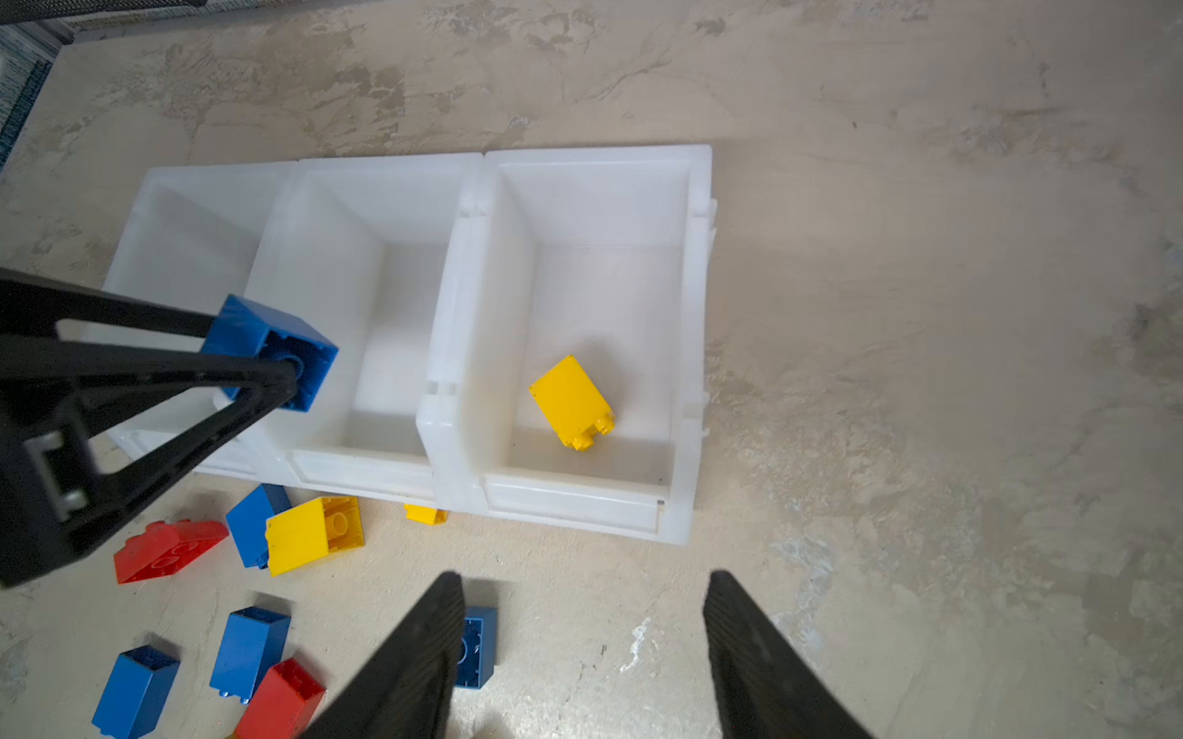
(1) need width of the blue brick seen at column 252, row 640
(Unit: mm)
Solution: 36mm.
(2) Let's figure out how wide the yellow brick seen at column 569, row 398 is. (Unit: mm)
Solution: 31mm.
